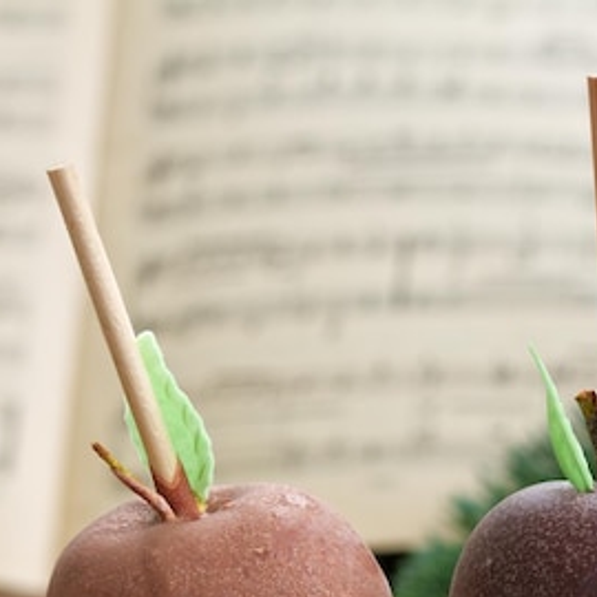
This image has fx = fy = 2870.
(1) how wide the wooden skewer at (122, 339) is? Answer in inches. Just the number.
Solution: 0.2
